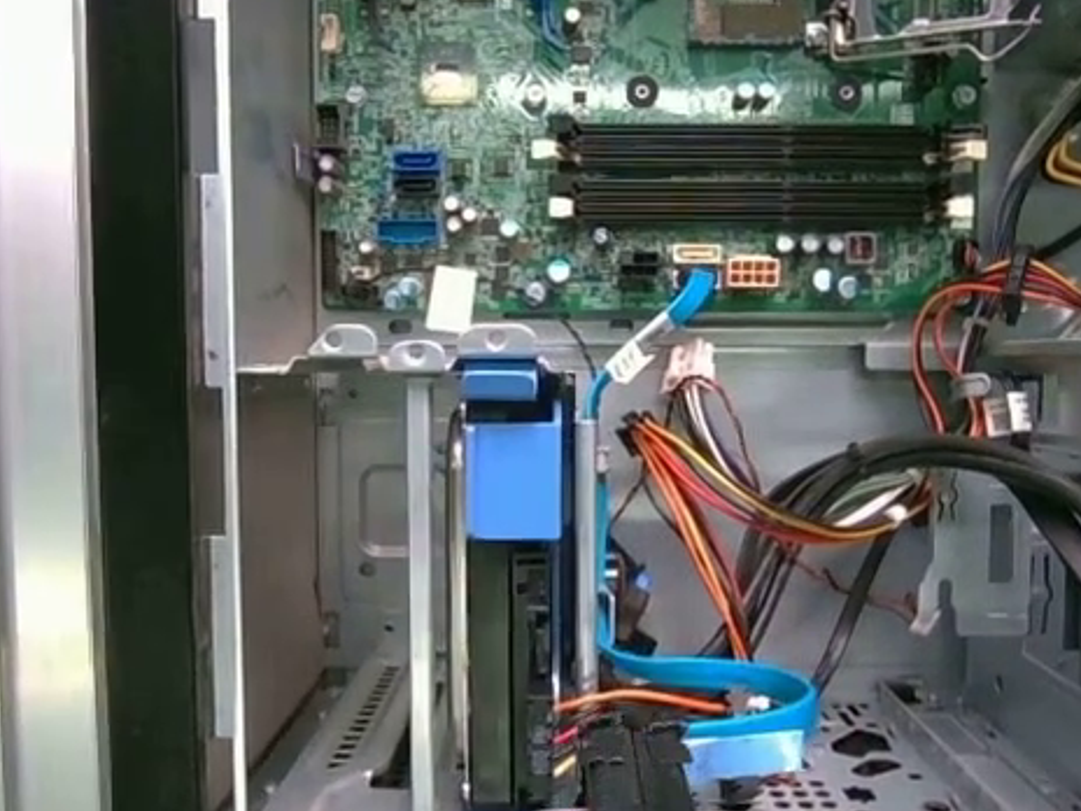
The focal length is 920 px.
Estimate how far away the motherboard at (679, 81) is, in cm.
34.2
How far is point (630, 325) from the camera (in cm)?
35.3
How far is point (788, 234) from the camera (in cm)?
34.3
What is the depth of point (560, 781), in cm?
21.0
